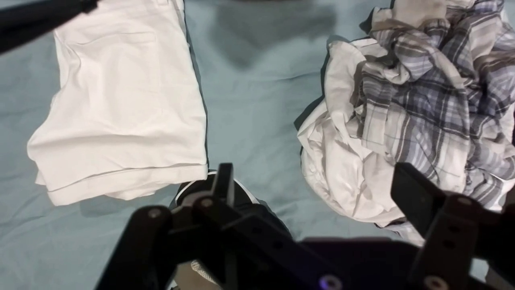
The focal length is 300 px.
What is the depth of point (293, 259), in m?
0.078
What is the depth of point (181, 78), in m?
0.453
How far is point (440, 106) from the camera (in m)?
0.363
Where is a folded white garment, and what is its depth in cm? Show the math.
Position in the image: (128, 101)
Edge pixels: (50, 105), (200, 93)
Apparent span = sqrt((200 - 50)^2 + (105 - 93)^2) = 150 px
True span ≈ 22.5 cm
Depth = focal length * true span / apparent span = 300 * 22.5 / 150 = 45.0 cm
